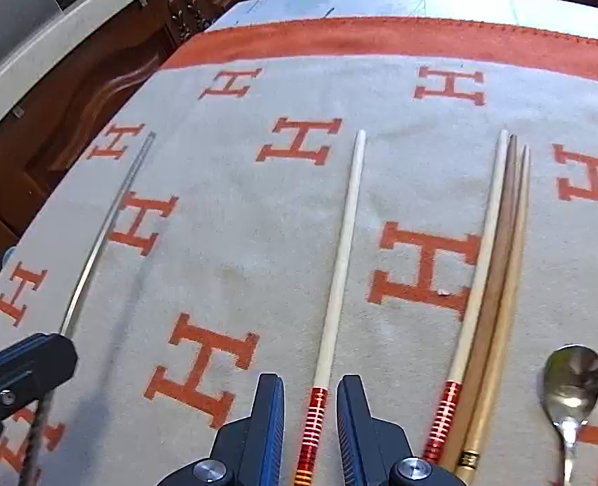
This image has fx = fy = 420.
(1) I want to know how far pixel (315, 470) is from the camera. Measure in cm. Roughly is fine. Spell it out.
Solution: fourteen centimetres
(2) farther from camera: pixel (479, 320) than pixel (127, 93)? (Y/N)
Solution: N
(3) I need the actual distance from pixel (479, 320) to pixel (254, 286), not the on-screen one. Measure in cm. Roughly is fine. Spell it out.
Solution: ten centimetres
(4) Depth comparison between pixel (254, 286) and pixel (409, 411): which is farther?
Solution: pixel (254, 286)
